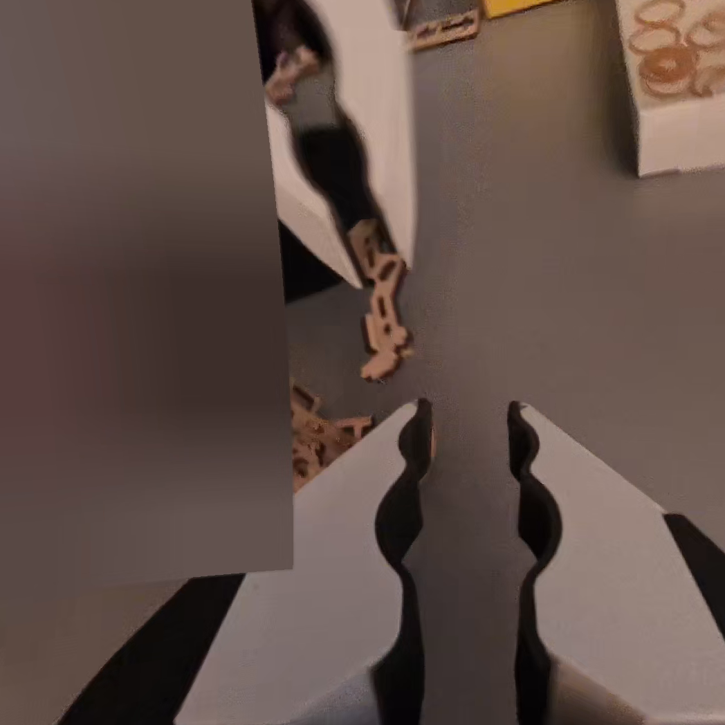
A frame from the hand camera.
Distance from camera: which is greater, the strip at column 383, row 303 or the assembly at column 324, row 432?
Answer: the assembly
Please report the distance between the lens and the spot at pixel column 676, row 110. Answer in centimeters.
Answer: approximately 24.2 cm
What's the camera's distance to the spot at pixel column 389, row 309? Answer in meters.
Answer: approximately 0.173 m
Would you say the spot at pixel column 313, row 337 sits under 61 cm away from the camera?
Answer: yes
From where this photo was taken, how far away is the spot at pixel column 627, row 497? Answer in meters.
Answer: approximately 0.088 m
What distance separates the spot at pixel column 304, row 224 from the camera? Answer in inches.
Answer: approximately 7.3 in
